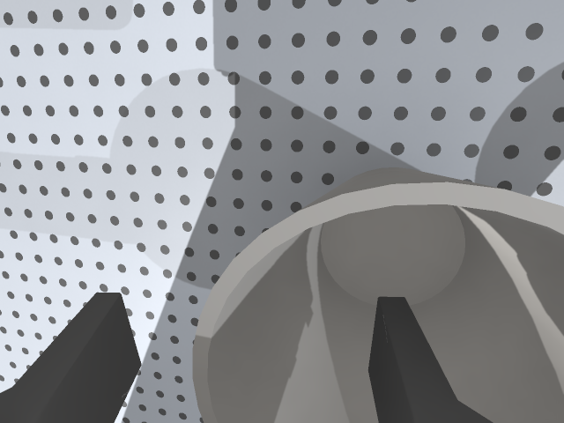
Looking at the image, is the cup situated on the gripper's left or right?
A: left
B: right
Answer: B
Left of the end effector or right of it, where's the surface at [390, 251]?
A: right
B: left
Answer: A
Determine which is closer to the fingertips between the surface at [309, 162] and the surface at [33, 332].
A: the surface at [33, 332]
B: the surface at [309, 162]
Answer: B
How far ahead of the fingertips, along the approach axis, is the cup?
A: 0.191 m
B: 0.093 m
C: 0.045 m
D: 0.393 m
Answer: C
